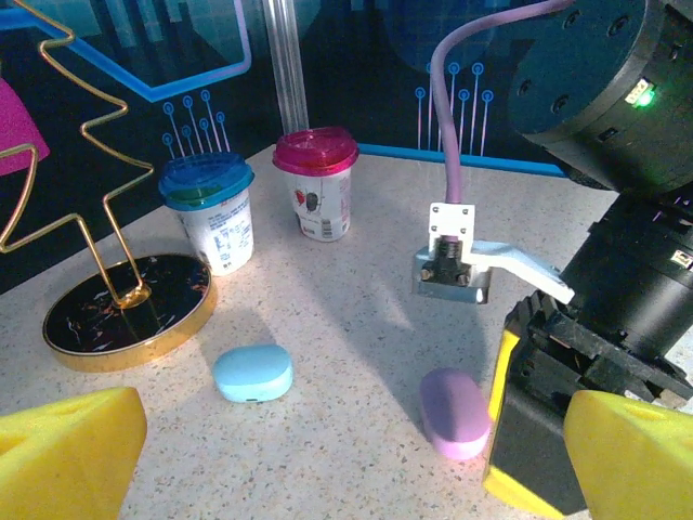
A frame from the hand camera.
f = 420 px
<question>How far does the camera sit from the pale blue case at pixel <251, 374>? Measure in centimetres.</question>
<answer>30.5 cm</answer>
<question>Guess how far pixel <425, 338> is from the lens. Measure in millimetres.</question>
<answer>356 mm</answer>
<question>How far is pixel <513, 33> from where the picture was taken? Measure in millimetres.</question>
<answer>582 mm</answer>
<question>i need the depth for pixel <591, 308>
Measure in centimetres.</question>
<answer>18.7 cm</answer>
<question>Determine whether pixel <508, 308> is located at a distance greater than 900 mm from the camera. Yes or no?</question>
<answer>No</answer>
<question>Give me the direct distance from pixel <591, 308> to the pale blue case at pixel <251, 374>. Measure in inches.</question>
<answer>8.8 in</answer>
